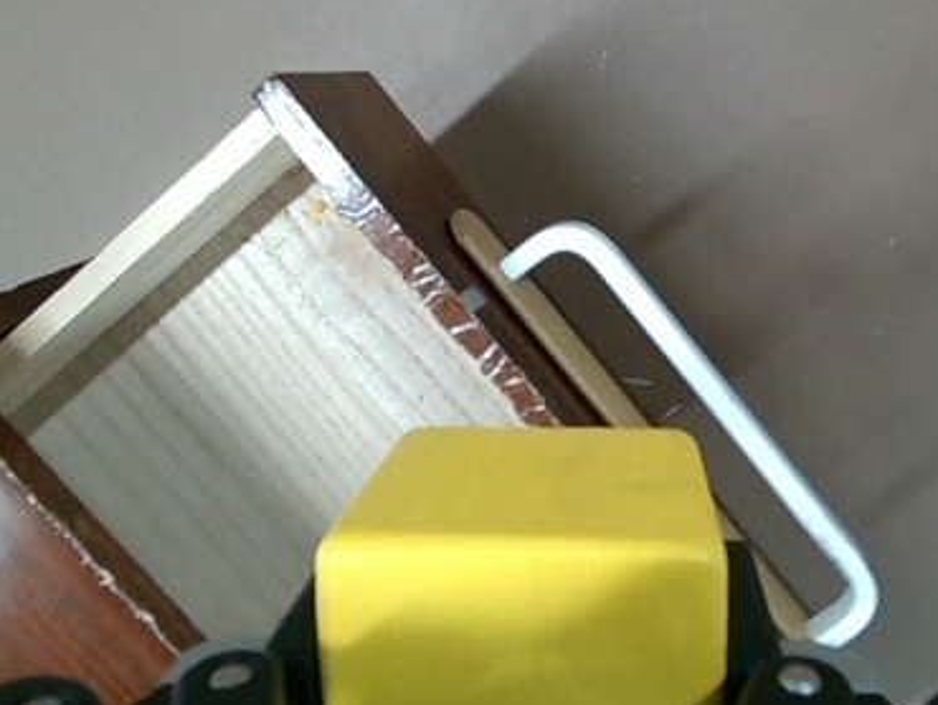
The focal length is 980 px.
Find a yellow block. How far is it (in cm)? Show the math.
Position in the image: (523, 582)
Opposite edges: (320, 635), (723, 635)
Size in pixels = 723 - 320 = 403 px
Physical size: about 4.9 cm
Distance = focal length * physical size / size in pixels = 980 * 4.9 / 403 = 11.9 cm
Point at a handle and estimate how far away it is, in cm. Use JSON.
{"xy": [637, 297], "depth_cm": 30.4}
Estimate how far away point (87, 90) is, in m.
0.475
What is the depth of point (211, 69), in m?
0.464
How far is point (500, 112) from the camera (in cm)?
45.0
